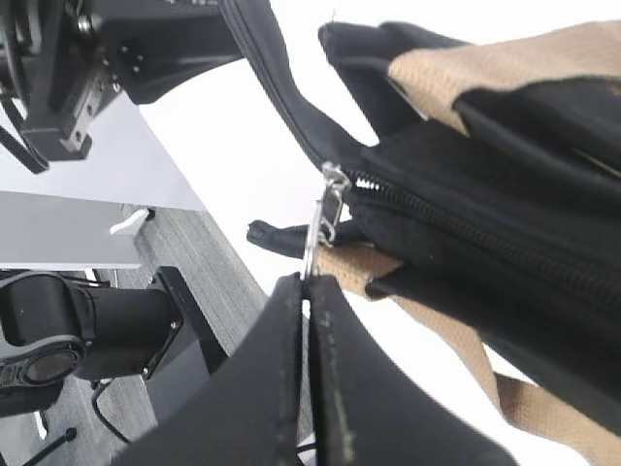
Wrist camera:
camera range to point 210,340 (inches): 17.9
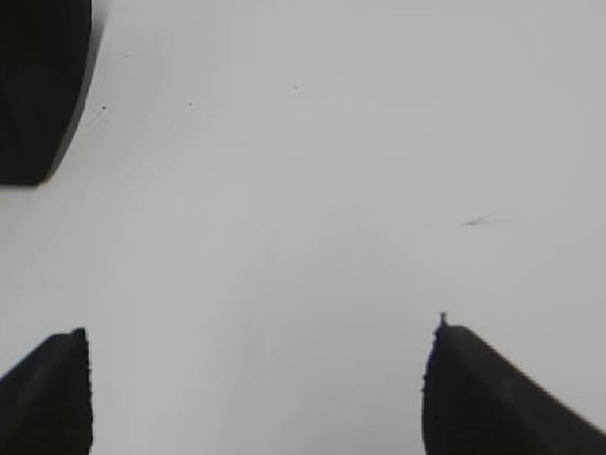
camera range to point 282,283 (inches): 14.0
